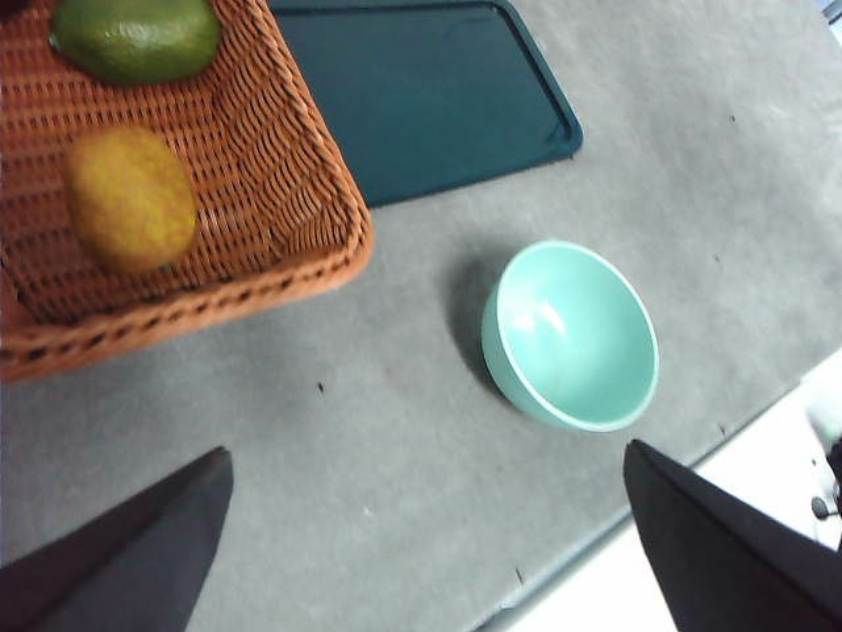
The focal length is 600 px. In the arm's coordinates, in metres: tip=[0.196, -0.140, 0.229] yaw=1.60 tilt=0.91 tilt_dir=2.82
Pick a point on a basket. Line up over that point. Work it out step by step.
Basket: at (283, 158)
Going straight down, the gripper lands at: (265, 559)
Error right in the image: about -0.023 m, after correcting for the viewing angle (in raw pixels, the point is right of the landing spot)
Error up in the image: about 0.203 m
Image right, in the arm's axes = (cos(yaw), sin(yaw)) = (cos(1.60), sin(1.60)) = (-0.029, 1.000)
Image up, in the arm's axes = (-sin(yaw), cos(yaw)) = (-1.000, -0.029)
Move = error right * image right + error up * image up = -0.023 * (-0.029, 1.000) + 0.203 * (-1.000, -0.029) = (-0.202, -0.029) m
New position = tip + move = (0.196, -0.140) + (-0.202, -0.029) = (-0.006, -0.169) m
Length of the move = sqrt((-0.202)^2 + (-0.029)^2) = 0.204 m
Lined up before moving (within 0.02 m)? 0.204 >= 0.02, so no
